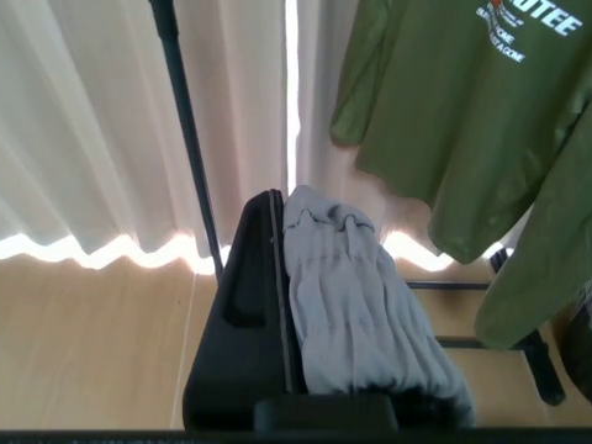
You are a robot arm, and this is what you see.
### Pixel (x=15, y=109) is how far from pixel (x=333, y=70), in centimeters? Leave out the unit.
68.1

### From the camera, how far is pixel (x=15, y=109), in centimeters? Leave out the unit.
81.5

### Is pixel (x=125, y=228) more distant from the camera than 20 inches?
Yes.

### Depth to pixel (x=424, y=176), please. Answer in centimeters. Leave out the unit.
73.2

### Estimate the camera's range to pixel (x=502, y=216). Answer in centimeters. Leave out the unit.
65.1

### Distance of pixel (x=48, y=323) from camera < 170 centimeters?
Yes.

